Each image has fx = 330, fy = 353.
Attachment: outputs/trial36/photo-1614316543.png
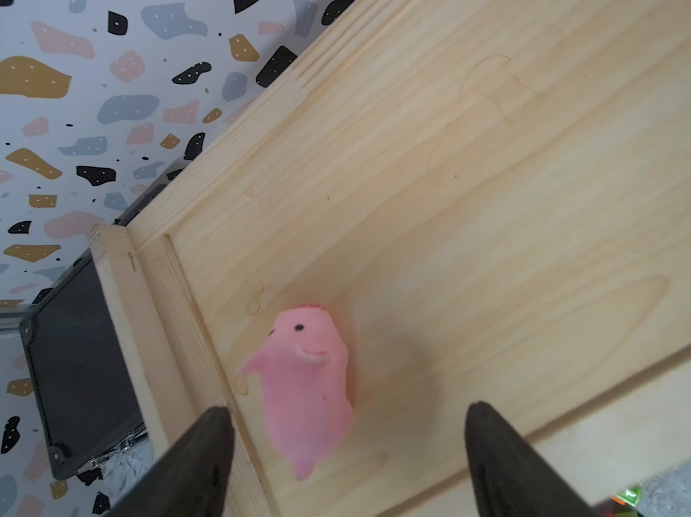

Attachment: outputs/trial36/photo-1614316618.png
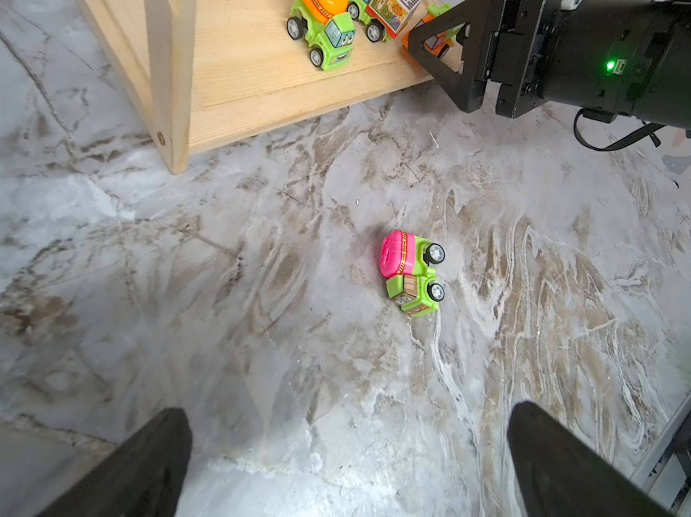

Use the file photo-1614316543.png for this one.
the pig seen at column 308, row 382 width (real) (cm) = 3.2
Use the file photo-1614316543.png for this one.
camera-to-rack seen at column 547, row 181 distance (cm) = 11.4
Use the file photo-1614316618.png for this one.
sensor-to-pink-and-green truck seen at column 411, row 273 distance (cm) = 21.1
